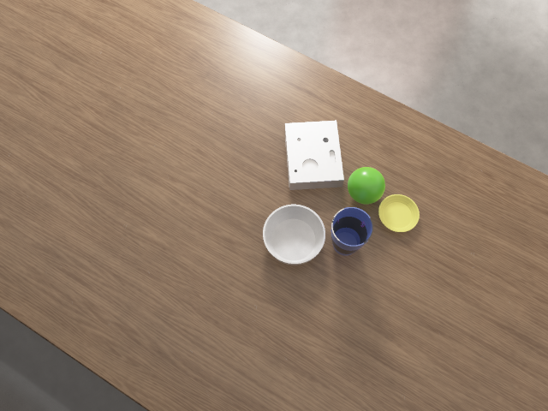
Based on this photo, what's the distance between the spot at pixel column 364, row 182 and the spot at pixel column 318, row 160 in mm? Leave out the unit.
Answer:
87
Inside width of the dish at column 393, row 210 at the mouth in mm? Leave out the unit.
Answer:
60
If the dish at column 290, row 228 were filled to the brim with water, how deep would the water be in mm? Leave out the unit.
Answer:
29
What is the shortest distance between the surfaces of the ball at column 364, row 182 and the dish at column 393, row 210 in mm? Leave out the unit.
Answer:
8
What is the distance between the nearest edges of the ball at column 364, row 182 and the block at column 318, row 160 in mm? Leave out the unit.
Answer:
6
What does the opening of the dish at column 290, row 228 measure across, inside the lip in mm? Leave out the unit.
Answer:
87
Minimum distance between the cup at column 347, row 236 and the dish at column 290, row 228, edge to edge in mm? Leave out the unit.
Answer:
9
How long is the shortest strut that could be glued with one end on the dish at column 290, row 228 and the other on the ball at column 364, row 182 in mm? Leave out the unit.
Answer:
63
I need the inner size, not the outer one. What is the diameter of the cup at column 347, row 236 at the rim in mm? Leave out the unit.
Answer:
55
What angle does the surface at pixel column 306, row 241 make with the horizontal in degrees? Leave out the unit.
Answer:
0
